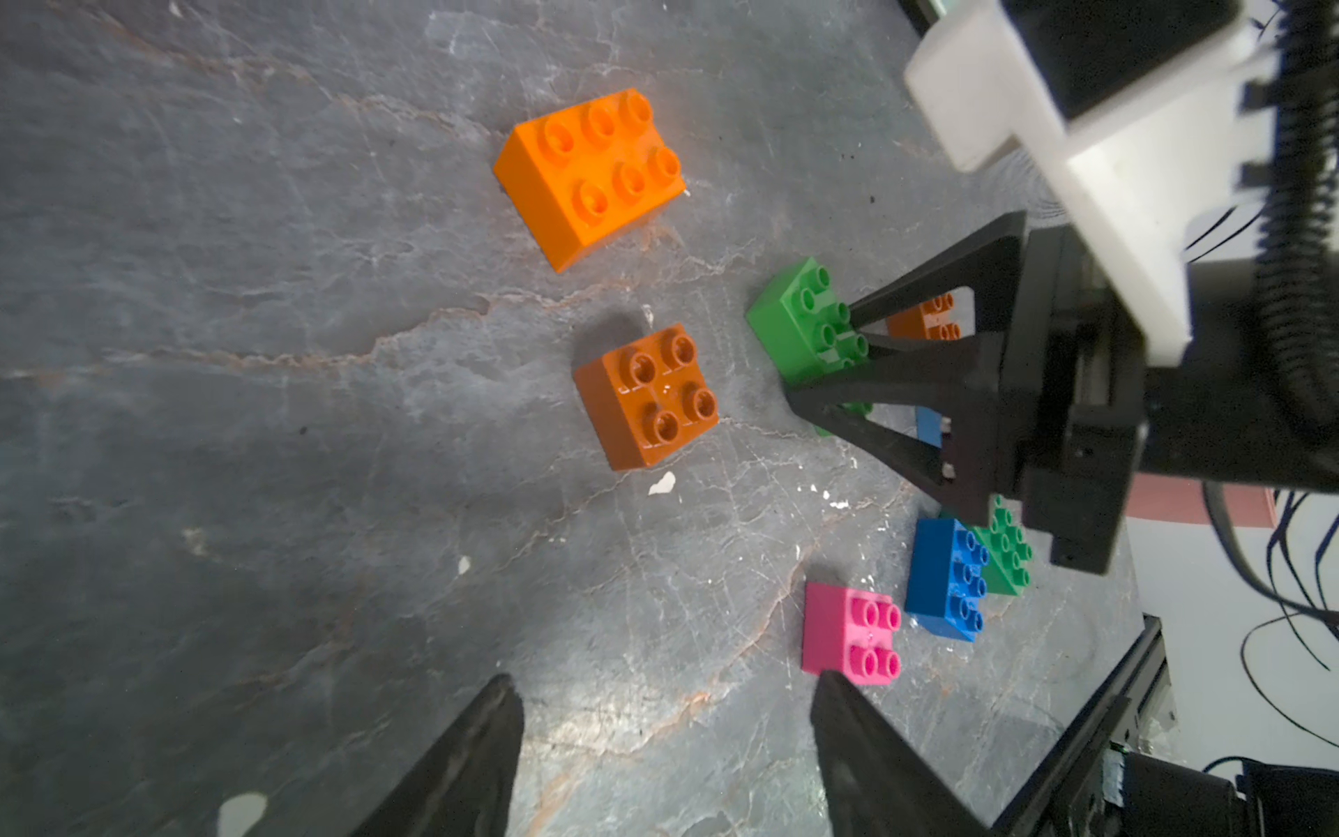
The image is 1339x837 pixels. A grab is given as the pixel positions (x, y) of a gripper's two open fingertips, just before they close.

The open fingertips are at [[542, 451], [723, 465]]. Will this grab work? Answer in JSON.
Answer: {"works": false, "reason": "slips"}

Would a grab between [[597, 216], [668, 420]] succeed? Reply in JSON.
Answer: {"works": false, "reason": "finger_hits_object"}

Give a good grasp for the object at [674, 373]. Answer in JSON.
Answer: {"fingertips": [[543, 458], [709, 353]]}

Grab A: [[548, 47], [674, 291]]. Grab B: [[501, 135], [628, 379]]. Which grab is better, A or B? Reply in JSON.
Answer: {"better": "A", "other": "blocked"}

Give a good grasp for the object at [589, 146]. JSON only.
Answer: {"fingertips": [[538, 94], [638, 272]]}

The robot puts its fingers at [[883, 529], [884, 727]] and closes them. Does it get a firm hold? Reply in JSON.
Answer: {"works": false, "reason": "misses"}

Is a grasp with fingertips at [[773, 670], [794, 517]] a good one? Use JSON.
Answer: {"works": false, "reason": "misses"}

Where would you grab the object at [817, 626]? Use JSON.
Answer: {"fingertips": [[835, 694], [842, 570]]}

